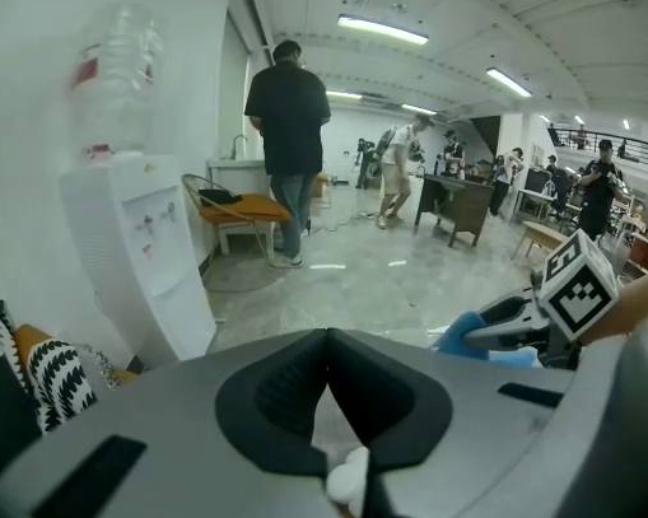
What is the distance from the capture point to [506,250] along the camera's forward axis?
2210mm

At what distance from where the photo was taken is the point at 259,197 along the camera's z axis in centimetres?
123.6

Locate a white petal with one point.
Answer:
[346,477]

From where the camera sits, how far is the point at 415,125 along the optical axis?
2.201 m

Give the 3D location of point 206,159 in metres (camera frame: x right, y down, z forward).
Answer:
(-0.936, -0.763, 1.267)

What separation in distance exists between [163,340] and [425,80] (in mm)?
6196

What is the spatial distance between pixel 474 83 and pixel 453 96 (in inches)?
47.64

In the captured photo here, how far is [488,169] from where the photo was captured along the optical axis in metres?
4.631

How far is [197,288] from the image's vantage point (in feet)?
2.534

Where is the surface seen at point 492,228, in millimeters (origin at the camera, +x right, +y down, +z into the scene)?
(3406, -524, 3147)

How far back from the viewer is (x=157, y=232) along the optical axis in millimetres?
500

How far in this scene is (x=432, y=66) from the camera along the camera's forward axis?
248.6 centimetres

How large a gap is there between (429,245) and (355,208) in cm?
173.8

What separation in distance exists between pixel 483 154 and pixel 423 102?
2927 millimetres

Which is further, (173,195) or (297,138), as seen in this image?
(297,138)

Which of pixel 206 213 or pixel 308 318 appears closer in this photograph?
pixel 206 213

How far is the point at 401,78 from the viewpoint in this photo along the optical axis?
11.035ft

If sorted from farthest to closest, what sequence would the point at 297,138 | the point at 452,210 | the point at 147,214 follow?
1. the point at 452,210
2. the point at 297,138
3. the point at 147,214
